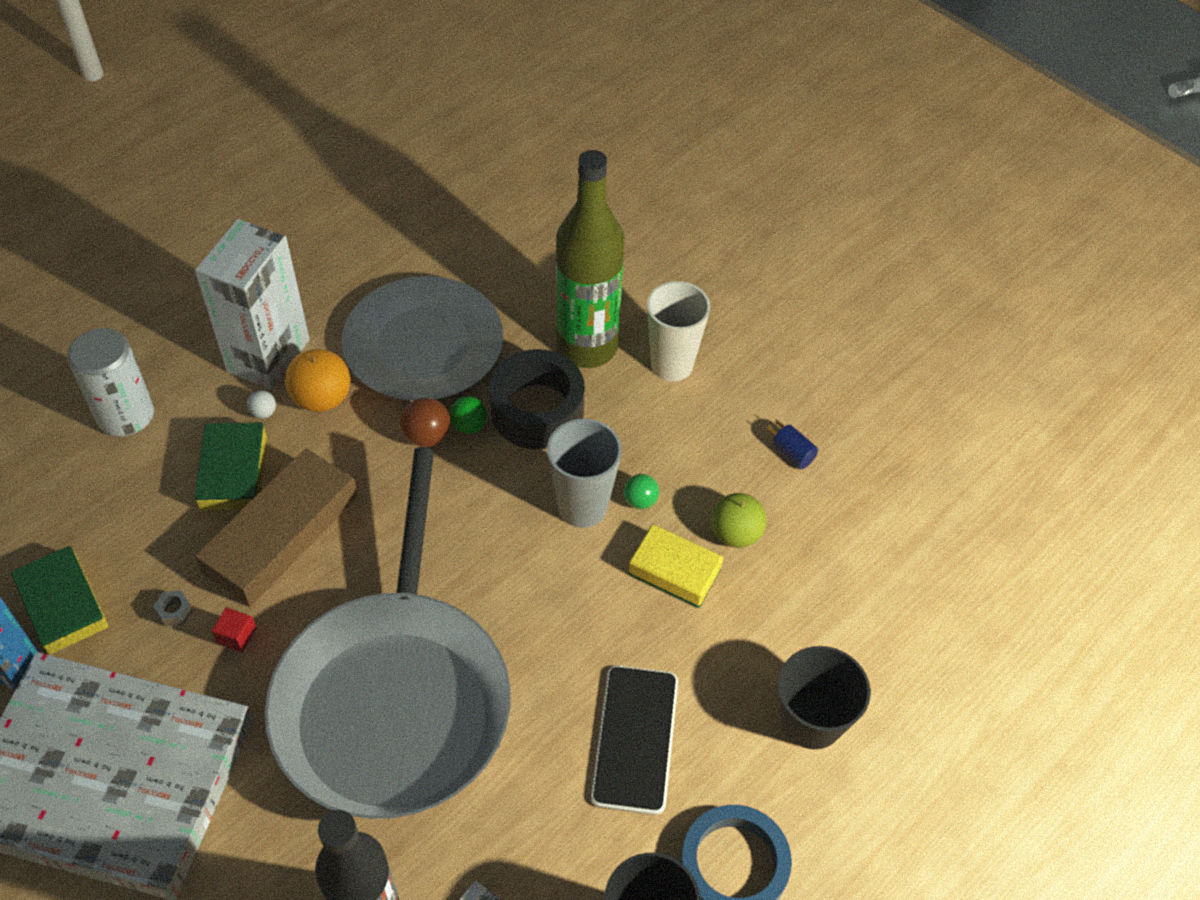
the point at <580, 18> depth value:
2.02 m.
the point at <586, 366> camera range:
1.65 m.
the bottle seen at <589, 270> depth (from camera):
1.51 m.
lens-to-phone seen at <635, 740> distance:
1.37 m.
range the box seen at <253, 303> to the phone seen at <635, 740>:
0.63 m.
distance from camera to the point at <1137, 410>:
1.64 m.
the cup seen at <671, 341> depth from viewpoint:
1.57 m.
